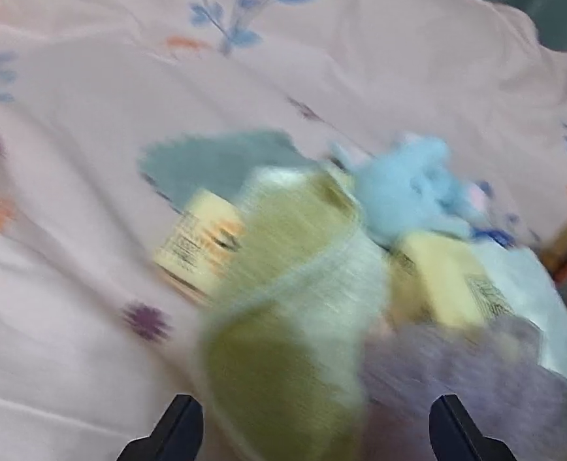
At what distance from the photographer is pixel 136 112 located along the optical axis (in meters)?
0.321

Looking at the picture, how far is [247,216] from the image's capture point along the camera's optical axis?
0.189m

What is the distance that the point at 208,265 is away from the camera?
205 mm

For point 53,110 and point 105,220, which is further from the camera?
point 53,110

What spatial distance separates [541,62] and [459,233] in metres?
0.480

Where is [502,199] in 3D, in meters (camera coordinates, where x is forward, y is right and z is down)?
(0.433, 0.260, -0.046)

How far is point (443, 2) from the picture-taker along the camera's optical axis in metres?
0.491

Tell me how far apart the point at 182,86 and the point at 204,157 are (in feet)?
0.463

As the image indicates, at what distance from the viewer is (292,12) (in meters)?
0.474

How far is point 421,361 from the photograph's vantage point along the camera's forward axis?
14.6 centimetres

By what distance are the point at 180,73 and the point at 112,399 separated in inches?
13.04

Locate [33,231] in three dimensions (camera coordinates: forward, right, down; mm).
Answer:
(205, -147, -5)

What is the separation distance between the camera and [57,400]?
151 millimetres

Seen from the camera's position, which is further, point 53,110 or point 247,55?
point 247,55

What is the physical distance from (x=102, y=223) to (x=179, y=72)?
0.227 meters

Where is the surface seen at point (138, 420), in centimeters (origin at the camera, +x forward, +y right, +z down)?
(15.8, -6.7, 8.2)

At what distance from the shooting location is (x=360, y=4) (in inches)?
18.62

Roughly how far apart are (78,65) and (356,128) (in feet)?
1.003

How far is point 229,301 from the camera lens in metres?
0.154

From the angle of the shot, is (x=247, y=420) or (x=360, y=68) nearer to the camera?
(x=247, y=420)

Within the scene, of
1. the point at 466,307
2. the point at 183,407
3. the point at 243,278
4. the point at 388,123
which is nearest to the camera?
the point at 183,407

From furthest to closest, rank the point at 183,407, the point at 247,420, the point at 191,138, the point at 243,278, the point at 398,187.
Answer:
the point at 191,138, the point at 398,187, the point at 243,278, the point at 247,420, the point at 183,407

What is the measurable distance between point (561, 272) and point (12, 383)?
0.394m
